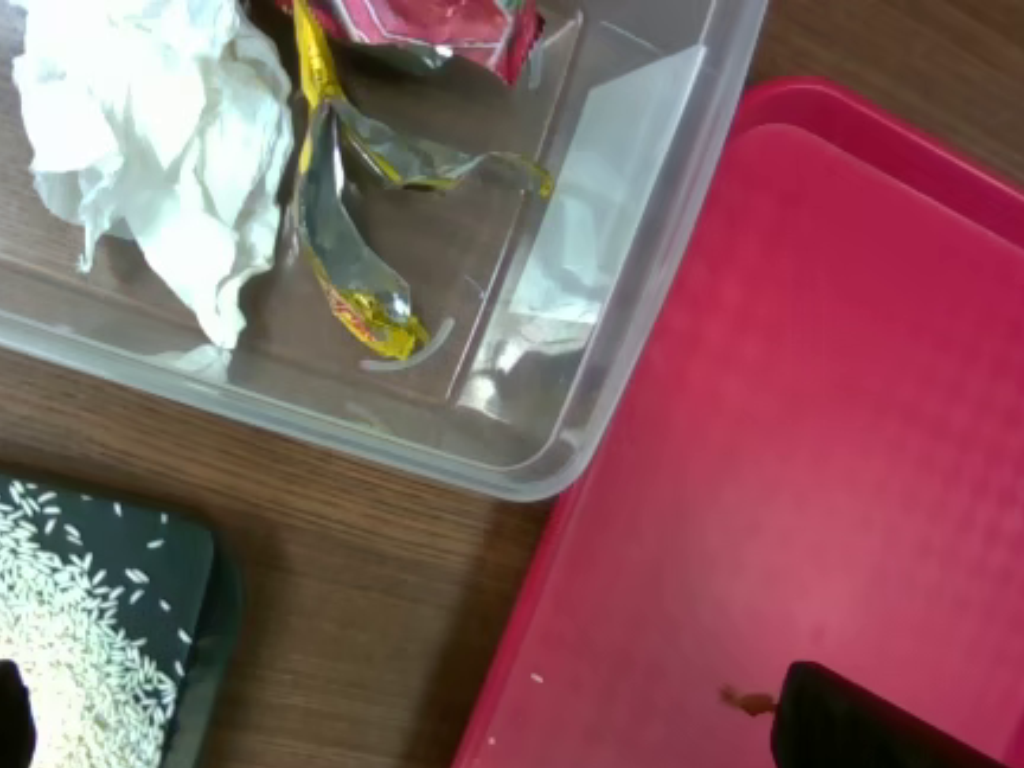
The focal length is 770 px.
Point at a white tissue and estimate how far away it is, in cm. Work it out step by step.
Position in the image: (152, 81)
Edge pixels: (34, 174), (280, 174)
Span in the image = 280 - 34 = 246 px
Actual span ≈ 7.2 cm
Depth = focal length * actual span / span in the image = 770 * 7.2 / 246 = 22.5 cm
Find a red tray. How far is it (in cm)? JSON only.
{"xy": [868, 496], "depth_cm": 33.8}
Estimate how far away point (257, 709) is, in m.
0.29
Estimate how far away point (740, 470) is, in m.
0.32
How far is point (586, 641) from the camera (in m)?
0.32
